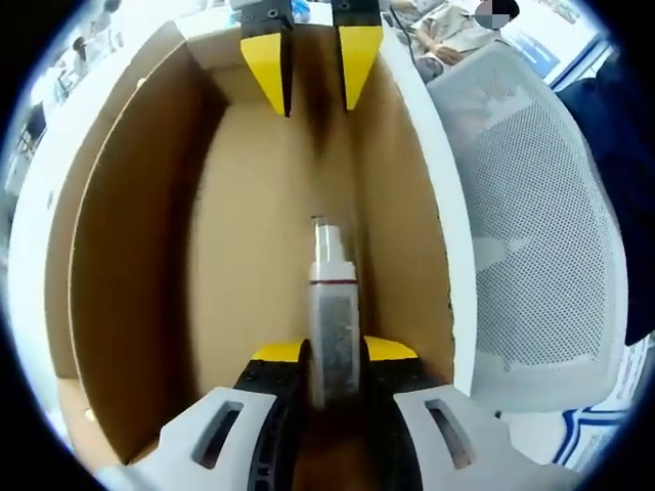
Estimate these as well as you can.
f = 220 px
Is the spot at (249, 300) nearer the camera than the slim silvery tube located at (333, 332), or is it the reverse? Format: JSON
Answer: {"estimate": "slim silvery tube located at (333, 332)"}
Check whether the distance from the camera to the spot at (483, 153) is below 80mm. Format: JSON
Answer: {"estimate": false}
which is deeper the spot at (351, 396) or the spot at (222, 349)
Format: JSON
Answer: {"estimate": "spot at (222, 349)"}
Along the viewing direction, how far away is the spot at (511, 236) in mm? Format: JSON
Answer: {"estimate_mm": 171}
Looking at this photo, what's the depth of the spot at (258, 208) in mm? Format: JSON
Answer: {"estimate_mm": 144}
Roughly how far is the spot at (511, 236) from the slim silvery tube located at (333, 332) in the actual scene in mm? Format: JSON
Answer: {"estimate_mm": 203}
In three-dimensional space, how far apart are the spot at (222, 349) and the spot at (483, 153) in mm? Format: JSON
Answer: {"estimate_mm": 319}
